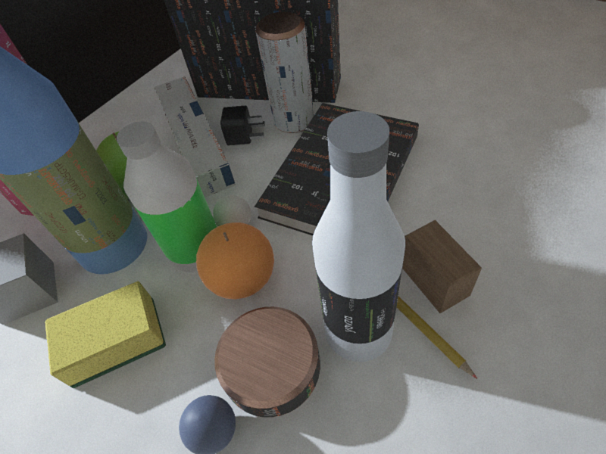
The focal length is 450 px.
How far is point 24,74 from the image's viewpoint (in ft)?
1.05

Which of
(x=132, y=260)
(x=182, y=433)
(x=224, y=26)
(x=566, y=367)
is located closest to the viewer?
(x=182, y=433)

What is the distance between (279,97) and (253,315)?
269 mm

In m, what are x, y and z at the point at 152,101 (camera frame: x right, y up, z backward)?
(-0.216, 0.181, -0.639)

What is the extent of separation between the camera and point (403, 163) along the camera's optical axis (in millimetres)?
504

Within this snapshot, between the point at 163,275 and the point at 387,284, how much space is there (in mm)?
260

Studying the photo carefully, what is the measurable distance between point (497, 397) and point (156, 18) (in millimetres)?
903

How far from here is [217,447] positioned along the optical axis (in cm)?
32.7

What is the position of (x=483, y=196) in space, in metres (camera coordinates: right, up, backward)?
(0.193, 0.033, -0.476)

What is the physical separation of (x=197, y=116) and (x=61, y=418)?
1.157ft

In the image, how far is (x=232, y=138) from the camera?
548 mm

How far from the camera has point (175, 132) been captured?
1.759ft

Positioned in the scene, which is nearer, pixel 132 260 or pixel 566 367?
pixel 566 367

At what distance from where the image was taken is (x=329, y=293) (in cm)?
30.1

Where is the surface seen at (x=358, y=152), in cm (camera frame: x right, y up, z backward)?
(2.6, 3.5, -20.7)

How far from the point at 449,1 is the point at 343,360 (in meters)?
0.62

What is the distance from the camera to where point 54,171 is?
1.162ft

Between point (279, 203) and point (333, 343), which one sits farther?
point (279, 203)

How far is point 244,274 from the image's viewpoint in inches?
15.17

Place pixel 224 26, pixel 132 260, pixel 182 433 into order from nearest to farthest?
pixel 182 433 < pixel 132 260 < pixel 224 26

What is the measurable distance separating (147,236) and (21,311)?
0.14m

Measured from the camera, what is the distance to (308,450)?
13.55 inches
